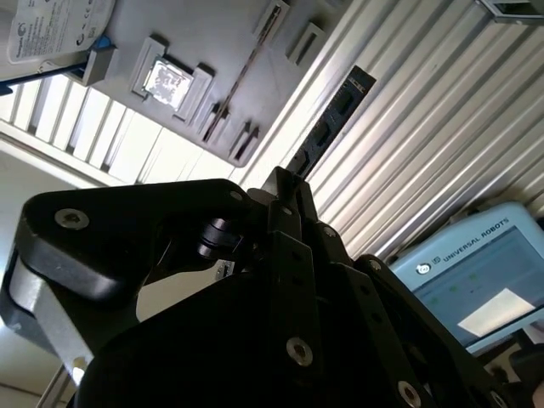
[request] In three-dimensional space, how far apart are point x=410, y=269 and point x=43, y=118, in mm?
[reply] ~438 mm
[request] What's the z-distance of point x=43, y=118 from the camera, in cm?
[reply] ~34.5 cm
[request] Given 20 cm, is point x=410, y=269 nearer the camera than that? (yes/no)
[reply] no
